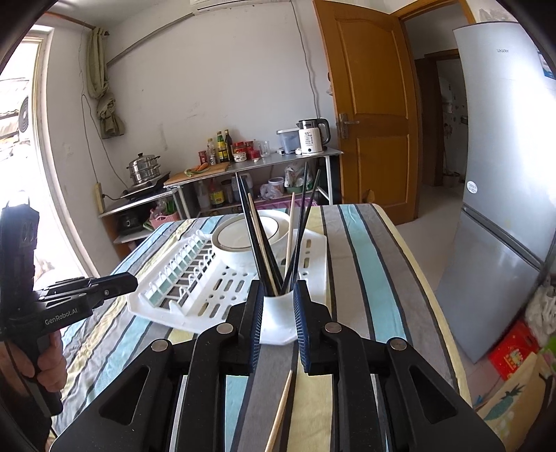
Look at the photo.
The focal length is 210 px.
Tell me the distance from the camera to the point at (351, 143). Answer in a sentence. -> The camera is 1.37 m from the point at (351, 143).
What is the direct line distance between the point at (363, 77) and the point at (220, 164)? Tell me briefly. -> Around 1.25 m, point to point.
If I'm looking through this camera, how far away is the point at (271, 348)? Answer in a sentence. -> The point at (271, 348) sits about 0.26 m away.
